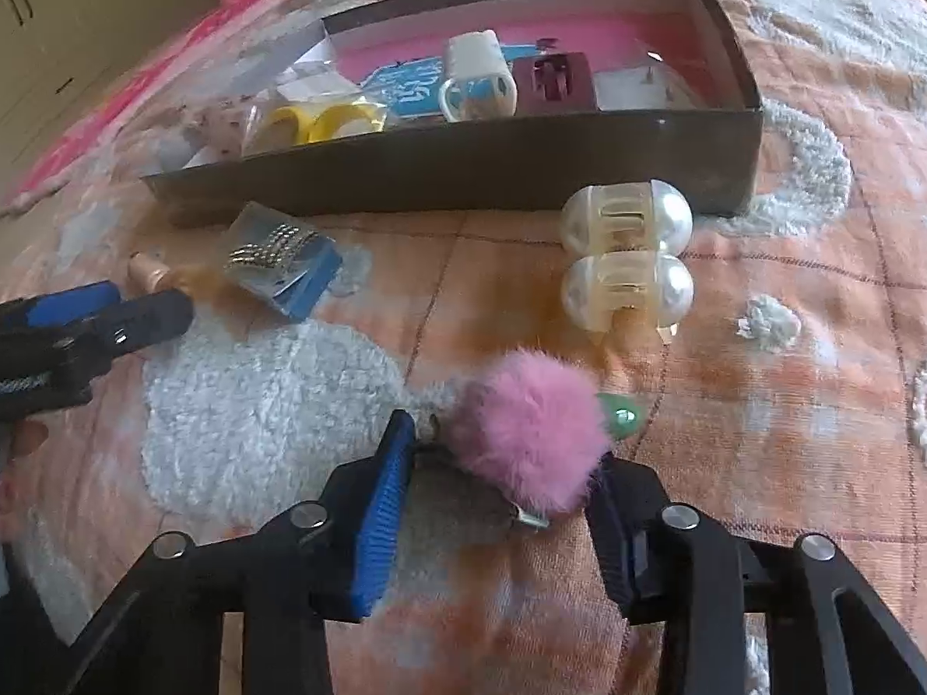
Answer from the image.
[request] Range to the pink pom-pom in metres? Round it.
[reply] The camera is 0.10 m from the pink pom-pom.
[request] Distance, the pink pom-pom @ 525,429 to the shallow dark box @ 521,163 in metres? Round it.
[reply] 0.09 m
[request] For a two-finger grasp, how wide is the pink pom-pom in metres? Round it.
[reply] Looks like 0.03 m.
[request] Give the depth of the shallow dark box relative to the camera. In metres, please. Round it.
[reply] I'd estimate 0.15 m.
